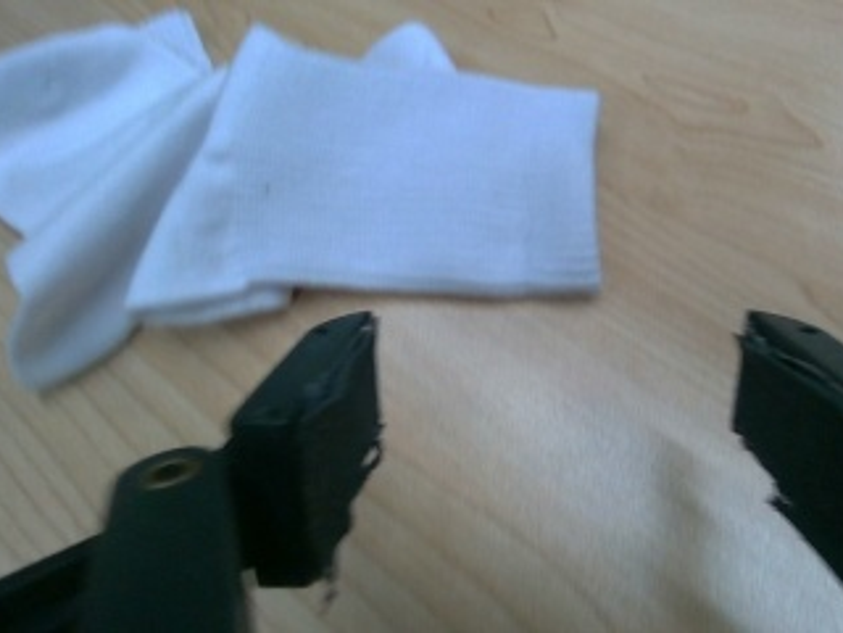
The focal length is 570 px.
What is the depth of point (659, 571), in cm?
12.9
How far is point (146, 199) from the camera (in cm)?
16.8
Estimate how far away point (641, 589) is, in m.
0.13
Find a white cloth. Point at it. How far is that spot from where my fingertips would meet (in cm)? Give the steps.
Where the fingertips would meet: at (552, 349), depth ≈ 11.2 cm
White cloth: at (198, 191), depth ≈ 15.6 cm
Forward = object depth - fingertip depth = 15.6 - 11.2 = 4.4 cm
Right of the fingertips ≈ -9.3 cm
Down from the fingertips ≈ -4.1 cm
Straight-line distance = sqrt(forward^2 + right^2 + down^2) = sqrt(4.4^2 + (-9.3)^2 + (-4.1)^2) = 11.1 cm
